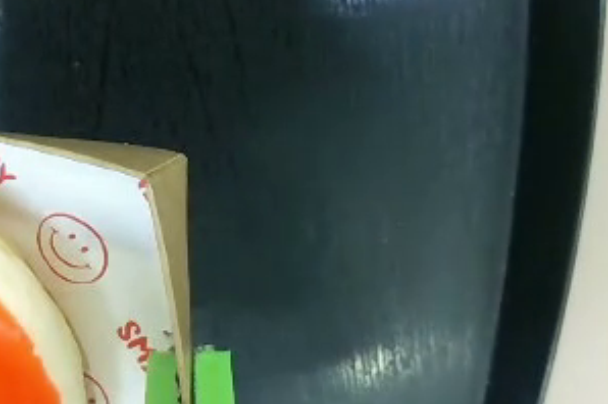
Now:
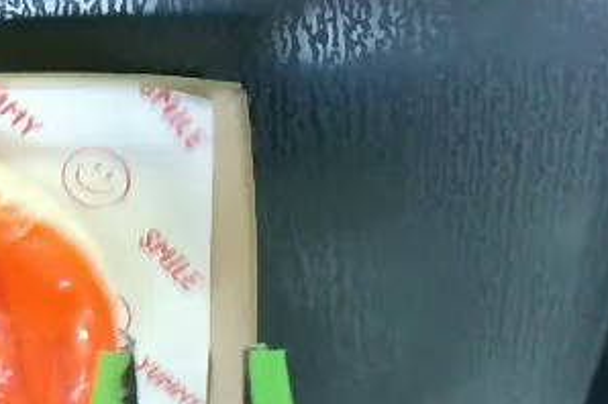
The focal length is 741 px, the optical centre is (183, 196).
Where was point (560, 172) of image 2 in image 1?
[447, 52]
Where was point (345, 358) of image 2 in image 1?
[280, 215]
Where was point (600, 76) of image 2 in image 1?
out of view
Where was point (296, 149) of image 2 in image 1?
[220, 34]
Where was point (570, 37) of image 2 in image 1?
out of view
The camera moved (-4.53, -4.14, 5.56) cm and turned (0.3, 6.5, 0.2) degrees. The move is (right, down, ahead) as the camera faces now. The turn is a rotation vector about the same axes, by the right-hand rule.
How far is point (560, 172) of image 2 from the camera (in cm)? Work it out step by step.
Same point in image 1: (447, 52)
Lens distortion: too large to triangulate
Estimated depth ≈ 19.3 cm
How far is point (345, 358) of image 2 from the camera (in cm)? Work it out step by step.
Same point in image 1: (280, 215)
Lens distortion: small
With the camera's turn undone = (280, 215) rotated by (-0.3, -6.5, -0.2) degrees = (195, 219)
Shift in x = 195 − 345 = -150 px
Pixels from centre = 195 − 183 = 12 px
Depth = (focal length × move right − pixels from centre × move ahead) / shift = (741 × (-4.53) − 12 × 5.56) / (-150) = (-3356.73 − 66.72) / (-150) = -3423.45 / (-150) = 22.8 cm
